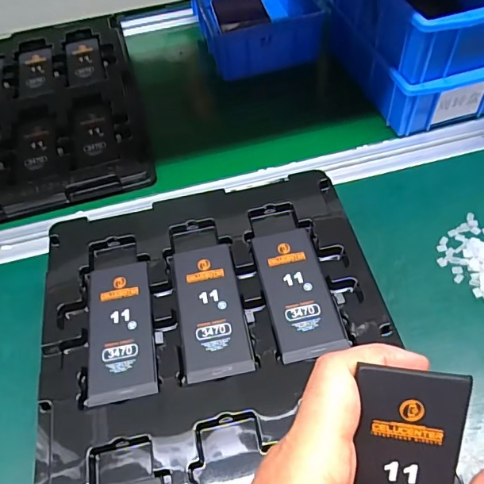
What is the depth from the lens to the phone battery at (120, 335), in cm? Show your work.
Edge pixels: (112, 266), (121, 401)
True span across the line of sight ≈ 9.1 cm
Apparent span = √((121 - 112)² + (401 - 266)²) = 135 px
Focal length ≈ 460 px
Depth = focal length × true span / apparent span = 460 × 9.1 / 135 = 31.0 cm
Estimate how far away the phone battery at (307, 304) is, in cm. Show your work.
Edge pixels: (280, 232), (317, 357)
True span across the line of sight ≈ 9.0 cm
Apparent span = √((317 - 280)² + (357 - 232)²) = 130 px
Depth = focal length × true span / apparent span = 460 × 9.0 / 130 = 31.8 cm
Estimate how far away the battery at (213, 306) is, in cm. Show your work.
Edge pixels: (195, 249), (222, 378)
True span across the line of sight ≈ 9.0 cm
Apparent span = √((222 - 195)² + (378 - 249)²) = 132 px
Depth = focal length × true span / apparent span = 460 × 9.0 / 132 = 31.4 cm
